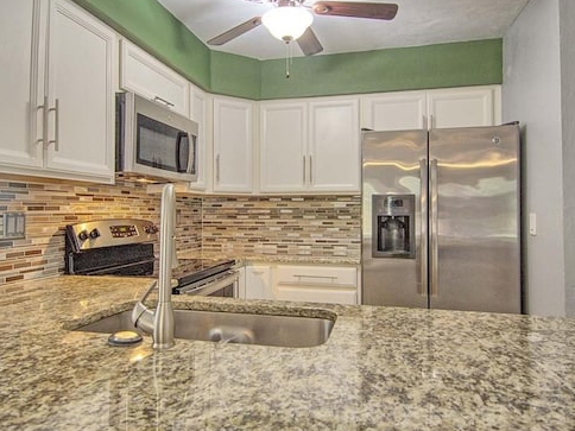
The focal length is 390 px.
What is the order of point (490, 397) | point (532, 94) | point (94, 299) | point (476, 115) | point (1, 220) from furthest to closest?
point (476, 115)
point (532, 94)
point (1, 220)
point (94, 299)
point (490, 397)

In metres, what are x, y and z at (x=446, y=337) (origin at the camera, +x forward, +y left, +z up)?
(0.90, -0.36, -0.28)

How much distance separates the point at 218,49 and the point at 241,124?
0.58 metres

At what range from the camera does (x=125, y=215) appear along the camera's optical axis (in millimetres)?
2373

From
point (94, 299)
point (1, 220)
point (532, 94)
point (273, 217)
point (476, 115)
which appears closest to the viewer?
point (94, 299)

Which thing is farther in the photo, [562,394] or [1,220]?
[1,220]

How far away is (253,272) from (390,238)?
1029 mm

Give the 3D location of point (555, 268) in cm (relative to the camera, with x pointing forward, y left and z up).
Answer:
(194, -131, -26)

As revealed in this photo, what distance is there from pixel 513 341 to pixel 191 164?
1.94 metres

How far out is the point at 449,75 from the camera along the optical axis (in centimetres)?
281

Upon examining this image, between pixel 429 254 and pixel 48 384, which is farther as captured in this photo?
pixel 429 254

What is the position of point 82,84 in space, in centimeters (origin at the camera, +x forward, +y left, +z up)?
(163, 88, 56)

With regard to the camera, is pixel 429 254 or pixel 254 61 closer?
pixel 429 254

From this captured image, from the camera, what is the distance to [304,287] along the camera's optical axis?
9.32 feet

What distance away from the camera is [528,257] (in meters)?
2.29

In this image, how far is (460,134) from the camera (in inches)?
92.4

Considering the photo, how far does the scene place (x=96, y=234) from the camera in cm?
199

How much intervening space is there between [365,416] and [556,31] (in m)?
2.14

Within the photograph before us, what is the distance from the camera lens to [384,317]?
107cm

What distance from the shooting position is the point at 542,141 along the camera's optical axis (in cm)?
208

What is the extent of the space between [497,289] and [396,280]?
0.57 m

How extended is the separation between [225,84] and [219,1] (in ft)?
2.54

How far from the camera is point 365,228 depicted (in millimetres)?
2506
